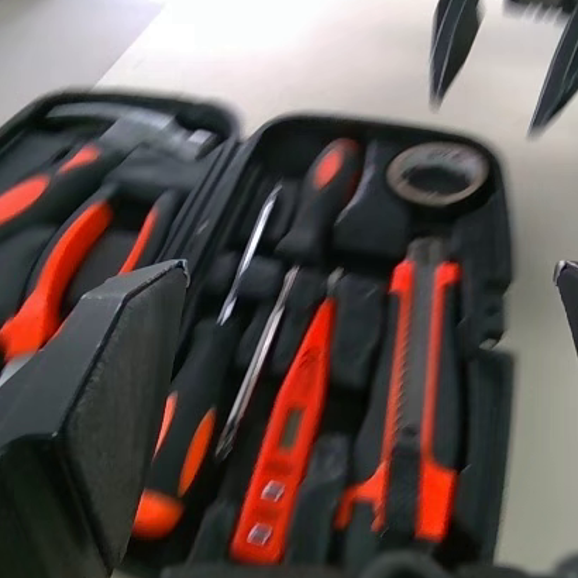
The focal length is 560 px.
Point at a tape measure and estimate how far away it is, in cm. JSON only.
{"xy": [437, 172], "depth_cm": 29.8}
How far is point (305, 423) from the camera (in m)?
0.204
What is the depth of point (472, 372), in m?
0.216
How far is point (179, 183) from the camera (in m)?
0.289
